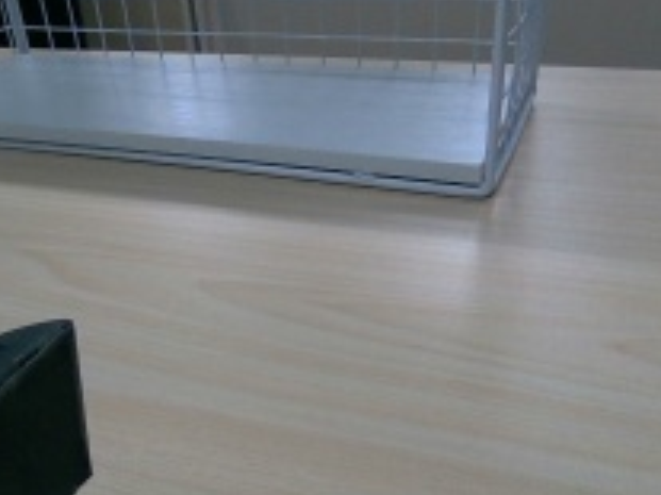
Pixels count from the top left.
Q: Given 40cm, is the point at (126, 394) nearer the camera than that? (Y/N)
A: Y
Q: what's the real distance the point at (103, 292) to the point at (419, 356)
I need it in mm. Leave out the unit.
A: 122
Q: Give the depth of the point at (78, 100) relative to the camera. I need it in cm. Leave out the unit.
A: 46
